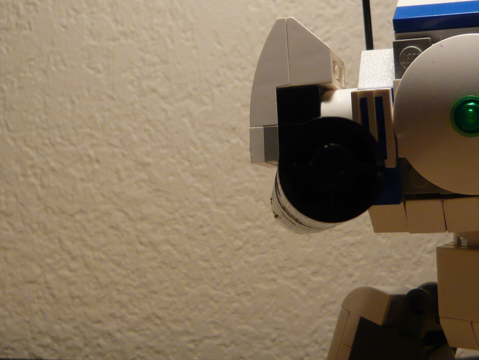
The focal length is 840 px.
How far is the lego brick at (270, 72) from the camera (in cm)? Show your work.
Edge pixels: (283, 18), (262, 126)
Physical size ≈ 2.5 cm
Size in pixels = √((283 - 262)² + (126 - 18)²) = 110 px
Distance from the camera = focal length · physical size / size in pixels = 840 · 2.5 / 110 = 19.1 cm
